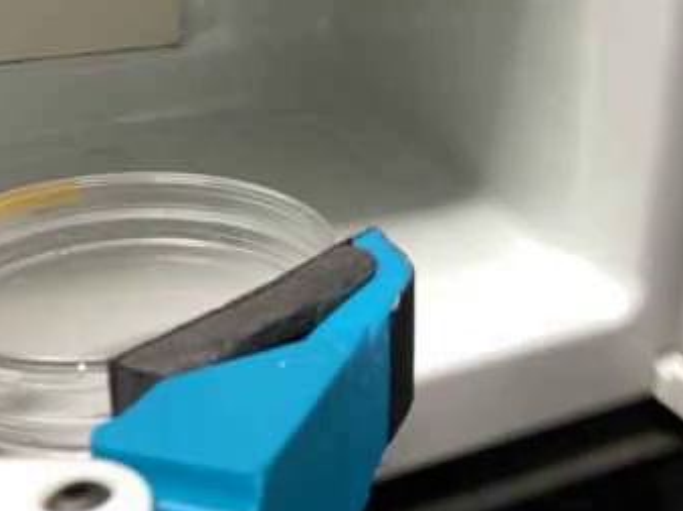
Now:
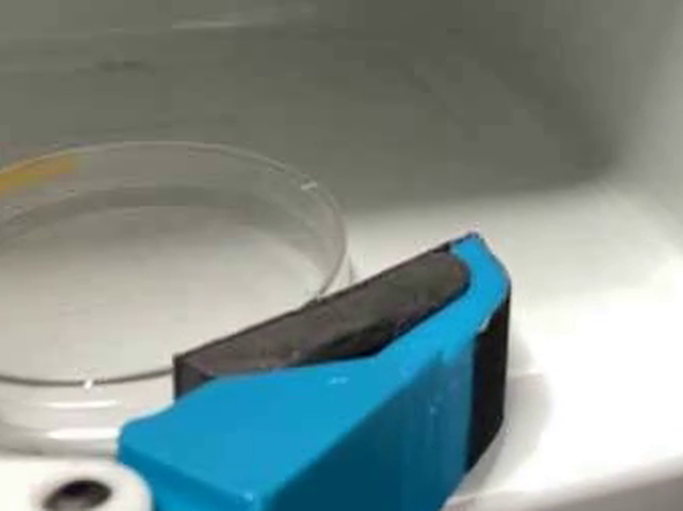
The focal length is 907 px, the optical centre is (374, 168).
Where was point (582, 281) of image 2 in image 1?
[454, 257]
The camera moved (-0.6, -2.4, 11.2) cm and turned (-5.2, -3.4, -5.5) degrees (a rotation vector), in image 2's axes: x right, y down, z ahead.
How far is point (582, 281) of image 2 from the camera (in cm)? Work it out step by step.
Match in image 1: (454, 257)
Lens distortion: small
Corrected for the turn = (454, 257) rotated by (5.2, 3.4, 5.5) degrees = (503, 185)
Parallax in y = 185 - 281 = -96 px
Pixels from centre = 185 - 168 = 17 px
Depth = (focal length * move down - pixels from centre * move ahead) / parallax = (907 * (-2.4) - 17 * 11.2) / (-96) = (-2176.8 - 190.4) / (-96) = -2367.2 / (-96) = 24.7 cm
